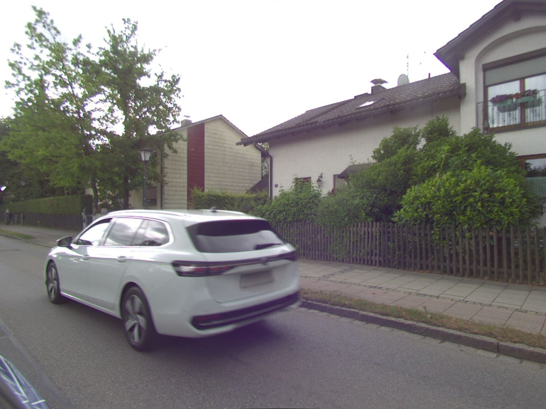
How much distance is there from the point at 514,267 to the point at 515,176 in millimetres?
2110

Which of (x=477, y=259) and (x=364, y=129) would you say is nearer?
(x=477, y=259)

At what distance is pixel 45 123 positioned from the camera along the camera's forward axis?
19359mm

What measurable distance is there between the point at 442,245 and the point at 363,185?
2774 mm

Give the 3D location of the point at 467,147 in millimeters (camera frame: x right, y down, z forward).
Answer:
(4383, -1243, 7564)

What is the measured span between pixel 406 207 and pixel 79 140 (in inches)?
734

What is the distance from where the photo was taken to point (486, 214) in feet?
20.9

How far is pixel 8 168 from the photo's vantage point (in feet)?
127

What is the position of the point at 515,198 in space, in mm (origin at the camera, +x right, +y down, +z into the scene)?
(4478, -115, 6191)

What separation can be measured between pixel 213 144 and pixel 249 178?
4.49m

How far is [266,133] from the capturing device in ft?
50.9

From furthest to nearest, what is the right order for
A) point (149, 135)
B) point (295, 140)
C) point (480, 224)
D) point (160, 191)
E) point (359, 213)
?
point (160, 191), point (149, 135), point (295, 140), point (359, 213), point (480, 224)

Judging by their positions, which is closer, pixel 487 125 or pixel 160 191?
pixel 487 125

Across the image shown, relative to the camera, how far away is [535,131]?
9.01 metres

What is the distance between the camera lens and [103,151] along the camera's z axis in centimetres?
2203

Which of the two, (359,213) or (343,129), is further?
(343,129)

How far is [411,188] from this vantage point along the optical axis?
8.71 metres

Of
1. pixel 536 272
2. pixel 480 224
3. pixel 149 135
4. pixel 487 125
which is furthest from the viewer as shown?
pixel 149 135

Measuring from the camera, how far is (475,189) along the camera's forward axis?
656cm

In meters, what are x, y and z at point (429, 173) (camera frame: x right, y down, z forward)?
(3.58, -0.69, 7.69)

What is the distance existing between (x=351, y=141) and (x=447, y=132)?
200 inches

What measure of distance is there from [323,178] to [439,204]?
7607mm

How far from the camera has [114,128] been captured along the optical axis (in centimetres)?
1856
